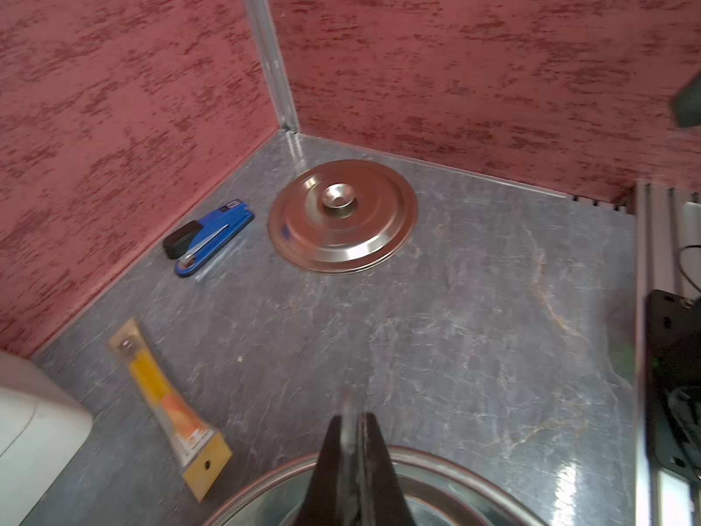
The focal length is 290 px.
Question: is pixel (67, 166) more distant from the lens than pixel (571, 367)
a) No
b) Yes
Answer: b)

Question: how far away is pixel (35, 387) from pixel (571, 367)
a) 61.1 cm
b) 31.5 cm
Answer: a)

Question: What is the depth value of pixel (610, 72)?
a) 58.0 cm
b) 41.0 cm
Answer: b)

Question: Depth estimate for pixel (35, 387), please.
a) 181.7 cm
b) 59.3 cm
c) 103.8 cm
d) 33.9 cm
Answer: d)

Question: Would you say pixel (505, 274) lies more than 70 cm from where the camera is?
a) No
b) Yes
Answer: a)

